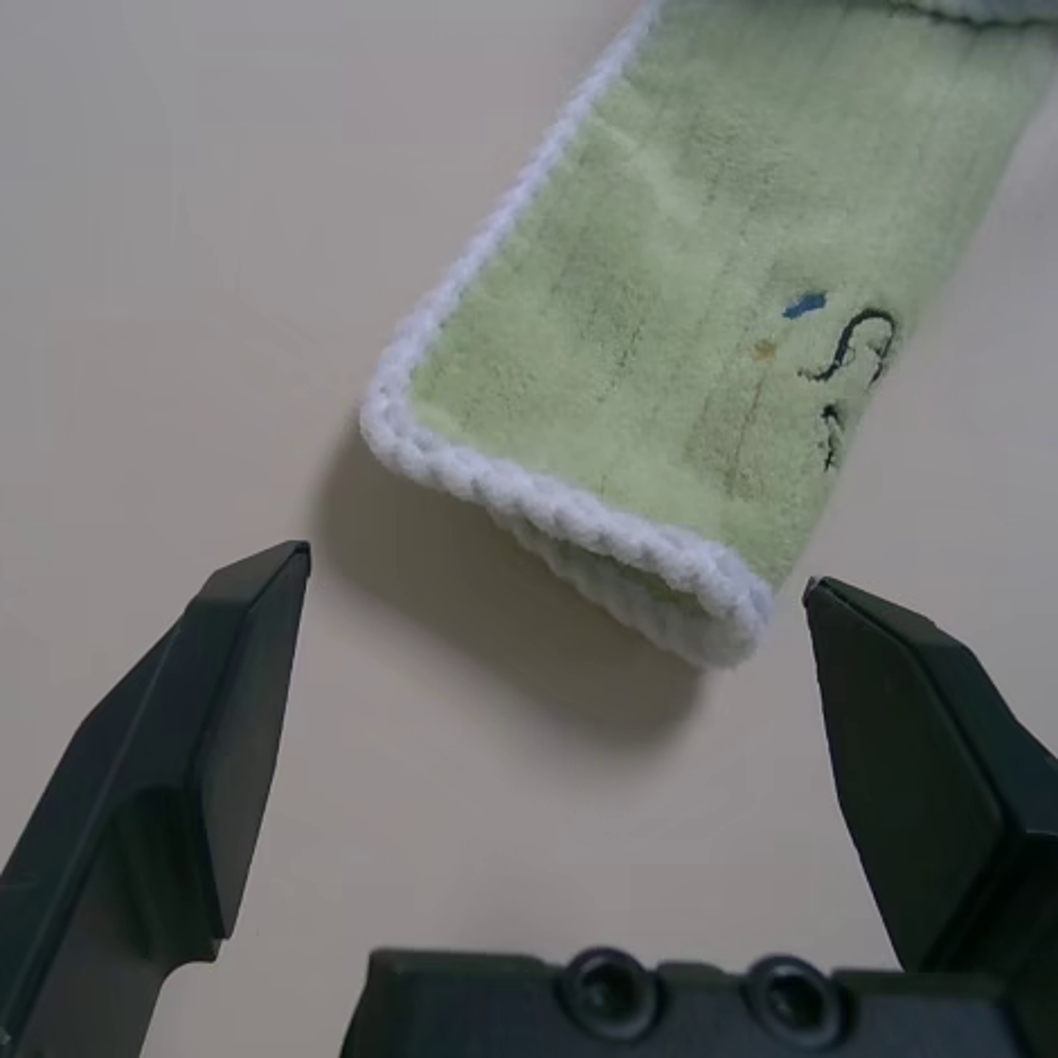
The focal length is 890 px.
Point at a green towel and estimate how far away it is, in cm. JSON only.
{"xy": [638, 372], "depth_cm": 19.7}
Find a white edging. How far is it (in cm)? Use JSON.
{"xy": [523, 500], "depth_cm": 16.6}
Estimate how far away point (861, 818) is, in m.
0.106
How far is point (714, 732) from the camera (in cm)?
18.2
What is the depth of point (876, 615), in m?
0.108
